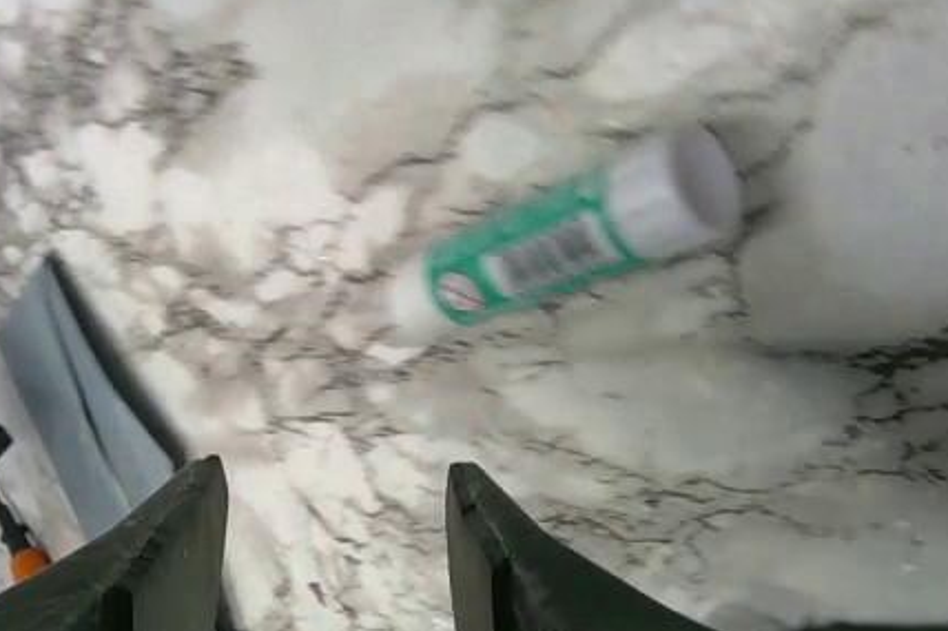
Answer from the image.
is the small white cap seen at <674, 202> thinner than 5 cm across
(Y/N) Y
